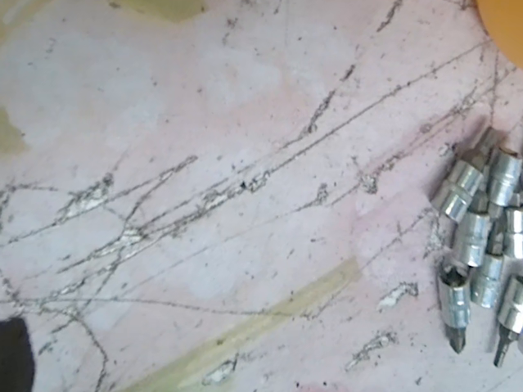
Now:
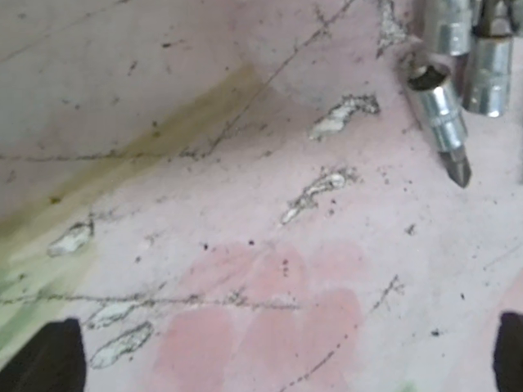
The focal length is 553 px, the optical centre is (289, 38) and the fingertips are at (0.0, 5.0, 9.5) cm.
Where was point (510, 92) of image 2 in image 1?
[495, 290]
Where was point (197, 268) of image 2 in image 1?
out of view
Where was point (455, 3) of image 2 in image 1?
[478, 233]
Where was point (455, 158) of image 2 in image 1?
[459, 333]
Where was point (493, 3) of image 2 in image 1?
[496, 234]
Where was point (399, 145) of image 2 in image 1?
[424, 319]
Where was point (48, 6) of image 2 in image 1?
[257, 209]
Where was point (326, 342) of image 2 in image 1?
out of view
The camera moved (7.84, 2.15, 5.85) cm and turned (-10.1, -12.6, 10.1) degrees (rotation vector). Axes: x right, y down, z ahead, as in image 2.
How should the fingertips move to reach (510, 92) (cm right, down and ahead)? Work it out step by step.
Same point in image 1: (495, 290)
Lens distortion: small
Without the rotation = (495, 290) rotated by (10.1, 12.6, -10.1) degrees = (667, 150)
Shift in x = 667 − 510 = 157 px
Pixels from centre = 667 − 289 = 378 px
Depth = (focal length × move right − pixels from centre × move ahead) / shift = (553 × 7.84 − 378 × 5.85) / 157 = (4335.52 − 2211.3) / 157 = 2124.22 / 157 = 13.5 cm
Right of the camera = (x − centre x) × depth / focal length = (510 − 289) × 13.5 / 553 = 5.4 cm
Down from the camera = (y − centre y) × depth / focal length = (92 − 38) × 13.5 / 553 = 1.3 cm
From the fingertips = (right, down, depth) − fingertips = (5.4, 1.3, 13.5) − (0.0, 5.0, 9.5) = (5.4, -3.7, 4.0) cm
Between the fingers? no
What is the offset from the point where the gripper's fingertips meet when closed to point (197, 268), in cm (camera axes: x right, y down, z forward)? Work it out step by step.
Same point in image 1: out of view, so can't triangulate
Depth by eye ≈ 13.0 cm
Right of the camera ≈ -2.2 cm
Down from the camera ≈ 5.1 cm
From the fingertips = (right, down, depth) − fingertips = (-2.2, 5.1, 13.0) − (0.0, 5.0, 9.5) = (-2.2, 0.1, 3.5) cm
Between the fingers? no
